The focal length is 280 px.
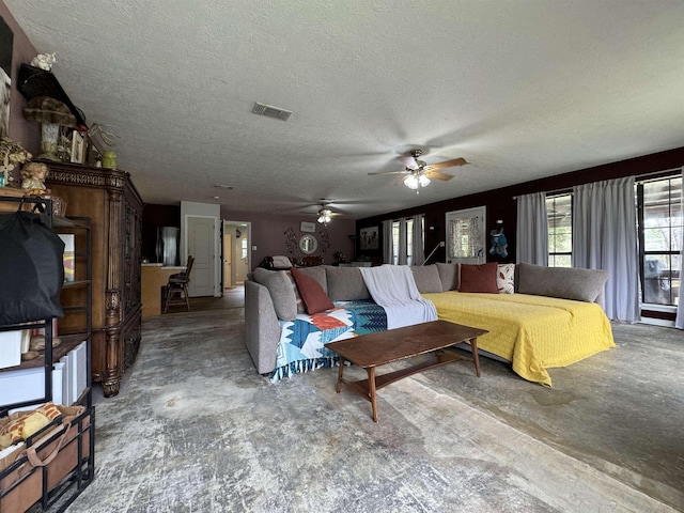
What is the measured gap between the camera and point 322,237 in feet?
30.4

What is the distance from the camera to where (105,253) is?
193 cm

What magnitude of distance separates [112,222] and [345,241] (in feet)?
26.2

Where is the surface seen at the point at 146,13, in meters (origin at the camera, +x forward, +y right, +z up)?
(1.47, -1.04, 1.29)

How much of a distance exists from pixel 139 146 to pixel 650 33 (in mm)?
4514

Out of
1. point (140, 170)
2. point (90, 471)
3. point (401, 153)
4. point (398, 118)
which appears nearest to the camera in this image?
point (90, 471)

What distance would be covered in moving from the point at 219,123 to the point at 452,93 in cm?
215

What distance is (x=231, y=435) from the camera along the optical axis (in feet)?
5.11

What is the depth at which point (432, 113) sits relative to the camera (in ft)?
8.35

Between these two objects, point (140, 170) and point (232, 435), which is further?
point (140, 170)

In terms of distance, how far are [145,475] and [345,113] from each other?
2.80 metres

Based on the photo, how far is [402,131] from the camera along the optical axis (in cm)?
292

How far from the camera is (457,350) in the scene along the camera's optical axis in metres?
3.07

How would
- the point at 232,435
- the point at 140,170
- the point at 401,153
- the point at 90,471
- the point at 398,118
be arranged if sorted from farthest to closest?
the point at 140,170
the point at 401,153
the point at 398,118
the point at 232,435
the point at 90,471

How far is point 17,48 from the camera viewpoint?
61.2 inches

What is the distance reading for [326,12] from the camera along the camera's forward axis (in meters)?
1.48

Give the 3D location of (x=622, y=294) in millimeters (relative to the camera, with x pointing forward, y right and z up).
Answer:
(3926, 3970, -537)

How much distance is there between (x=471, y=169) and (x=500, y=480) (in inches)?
158

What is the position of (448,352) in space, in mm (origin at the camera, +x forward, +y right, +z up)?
(2680, 1027, -924)

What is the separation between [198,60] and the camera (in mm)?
1851

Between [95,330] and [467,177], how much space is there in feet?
16.7

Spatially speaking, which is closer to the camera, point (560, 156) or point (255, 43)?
point (255, 43)
